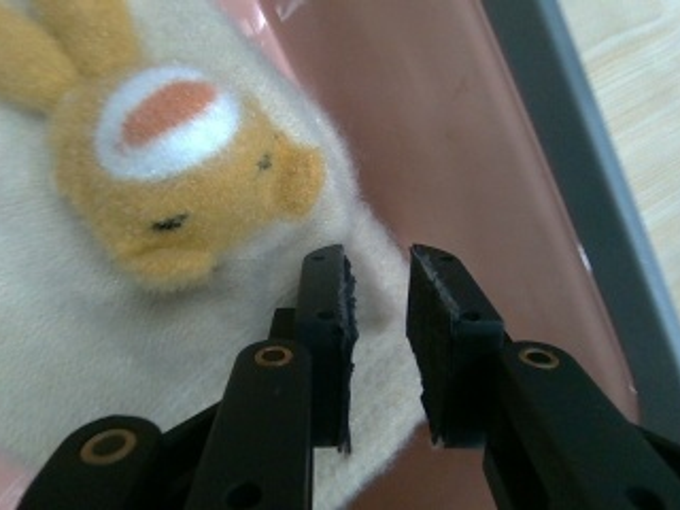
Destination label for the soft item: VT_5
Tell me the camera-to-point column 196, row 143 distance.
About 2.9 inches.
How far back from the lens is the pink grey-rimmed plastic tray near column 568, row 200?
About 3.7 inches.
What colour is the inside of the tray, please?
Pink
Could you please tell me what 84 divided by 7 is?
12
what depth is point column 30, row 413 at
About 2.9 inches.
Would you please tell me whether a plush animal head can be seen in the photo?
Yes, a plush animal head can be seen.
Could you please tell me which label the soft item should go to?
VT_5
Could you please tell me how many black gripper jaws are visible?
Two jaws
